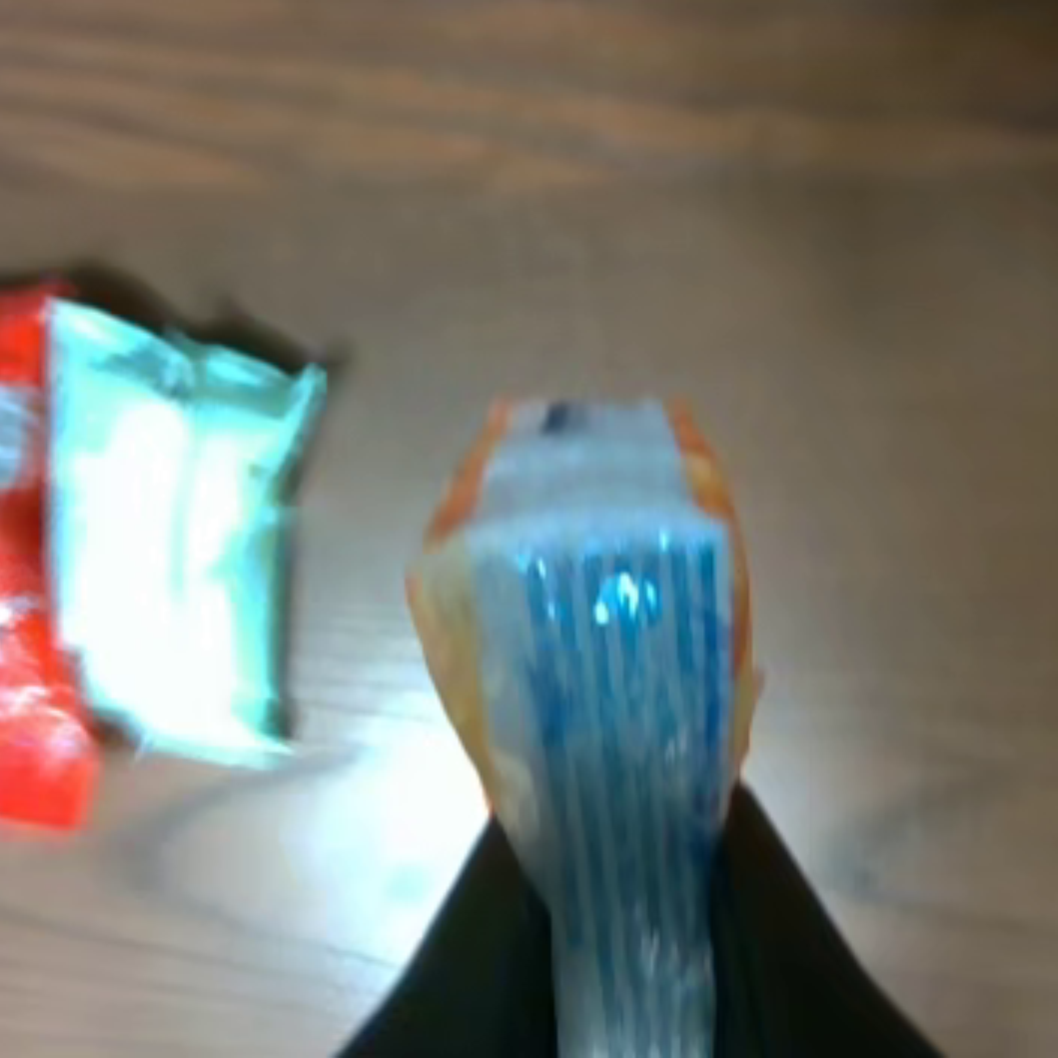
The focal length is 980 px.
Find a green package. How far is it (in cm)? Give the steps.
Pixel: (184, 418)
Edge pixels: (53, 521), (285, 550)
Size in pixels = √((285 - 53)² + (550 - 521)²) = 234 px
Real size ≈ 6.6 cm
Distance from the camera = focal length × real size / size in pixels = 980 × 6.6 / 234 = 27.6 cm
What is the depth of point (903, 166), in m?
0.276
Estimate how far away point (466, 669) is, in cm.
7.5
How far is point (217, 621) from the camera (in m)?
0.284
